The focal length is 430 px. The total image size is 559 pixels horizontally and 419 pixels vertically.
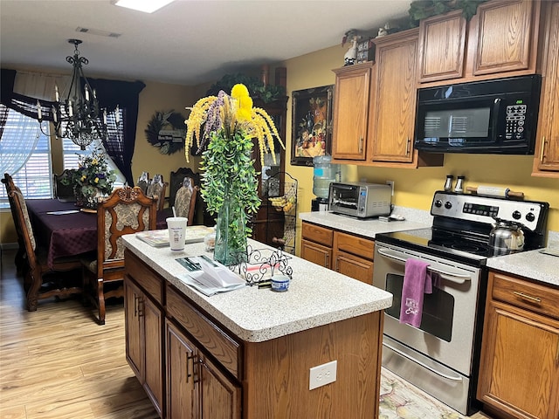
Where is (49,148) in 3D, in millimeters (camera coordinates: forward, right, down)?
(5980, -3193, -842)

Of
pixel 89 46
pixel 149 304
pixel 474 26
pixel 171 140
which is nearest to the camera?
pixel 149 304

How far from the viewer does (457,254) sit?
7.88 feet

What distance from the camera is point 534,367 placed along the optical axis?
2139 mm

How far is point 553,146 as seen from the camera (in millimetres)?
2305

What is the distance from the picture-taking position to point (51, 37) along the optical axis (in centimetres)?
411

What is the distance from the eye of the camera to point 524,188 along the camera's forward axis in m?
2.71

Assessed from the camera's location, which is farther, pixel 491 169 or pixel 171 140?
pixel 171 140

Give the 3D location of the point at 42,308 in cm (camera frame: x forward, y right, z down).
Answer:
(384, -211, 88)

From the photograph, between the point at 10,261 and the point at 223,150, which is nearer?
the point at 223,150

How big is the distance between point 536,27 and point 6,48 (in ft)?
16.2

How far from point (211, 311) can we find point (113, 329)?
237 cm

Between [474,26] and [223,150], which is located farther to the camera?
[474,26]

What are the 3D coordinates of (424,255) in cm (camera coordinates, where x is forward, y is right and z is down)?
(257, 87, 27)

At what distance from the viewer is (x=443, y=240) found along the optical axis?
2.77 m

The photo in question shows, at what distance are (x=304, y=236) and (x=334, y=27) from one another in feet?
5.76

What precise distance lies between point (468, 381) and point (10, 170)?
5968mm

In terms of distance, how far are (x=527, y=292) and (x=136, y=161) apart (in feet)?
18.7

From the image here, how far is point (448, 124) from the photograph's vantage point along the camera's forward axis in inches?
111

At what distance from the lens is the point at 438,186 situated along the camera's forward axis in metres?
3.24

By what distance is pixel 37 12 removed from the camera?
11.0ft

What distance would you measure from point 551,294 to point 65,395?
270 cm

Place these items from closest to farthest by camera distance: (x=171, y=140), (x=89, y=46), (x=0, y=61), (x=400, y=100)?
(x=400, y=100) < (x=89, y=46) < (x=0, y=61) < (x=171, y=140)
